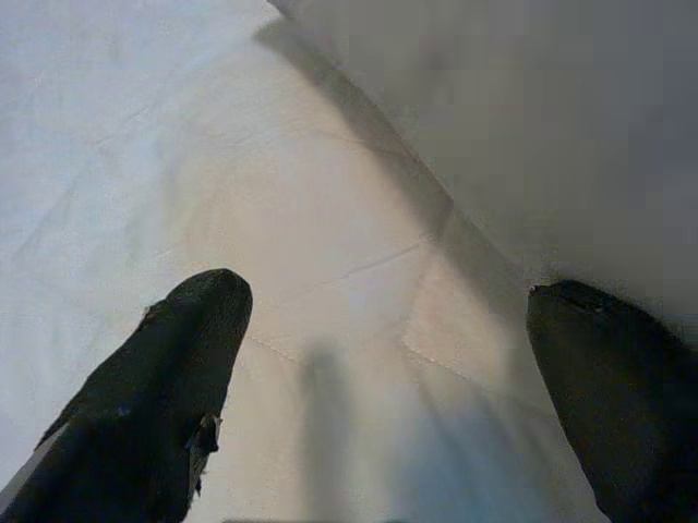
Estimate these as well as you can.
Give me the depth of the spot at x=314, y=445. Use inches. 6.9
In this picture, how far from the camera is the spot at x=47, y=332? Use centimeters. 23.6
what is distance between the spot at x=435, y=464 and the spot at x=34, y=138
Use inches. 13.3
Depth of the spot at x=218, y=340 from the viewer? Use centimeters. 8.3
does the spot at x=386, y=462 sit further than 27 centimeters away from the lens No.
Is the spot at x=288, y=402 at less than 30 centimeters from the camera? Yes.
